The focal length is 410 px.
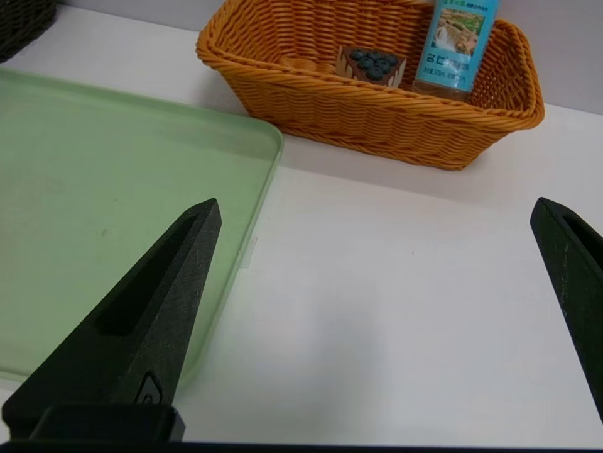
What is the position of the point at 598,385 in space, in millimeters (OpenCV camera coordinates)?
(66, 35, 84)

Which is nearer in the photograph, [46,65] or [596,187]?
[596,187]

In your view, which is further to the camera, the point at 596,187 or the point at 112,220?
the point at 596,187

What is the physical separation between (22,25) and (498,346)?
560 mm

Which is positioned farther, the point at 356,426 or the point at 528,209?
the point at 528,209

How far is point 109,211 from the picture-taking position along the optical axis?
1.087ft

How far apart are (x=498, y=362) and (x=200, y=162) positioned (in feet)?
0.947

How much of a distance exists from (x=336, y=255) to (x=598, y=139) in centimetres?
35.9

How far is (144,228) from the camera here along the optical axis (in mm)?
322

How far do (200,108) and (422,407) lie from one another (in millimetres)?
326

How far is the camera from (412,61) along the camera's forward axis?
0.457m

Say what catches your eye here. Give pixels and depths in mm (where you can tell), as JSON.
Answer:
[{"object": "water bottle", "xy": [456, 43]}, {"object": "cake slice", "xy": [371, 65], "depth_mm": 387}]

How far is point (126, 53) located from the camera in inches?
19.20

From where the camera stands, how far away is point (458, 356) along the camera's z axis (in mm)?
268

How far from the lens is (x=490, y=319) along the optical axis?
0.287 m

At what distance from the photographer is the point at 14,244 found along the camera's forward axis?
1.005 feet

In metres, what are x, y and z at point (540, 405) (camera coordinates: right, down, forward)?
(0.155, 0.116, 0.248)

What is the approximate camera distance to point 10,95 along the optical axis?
417mm
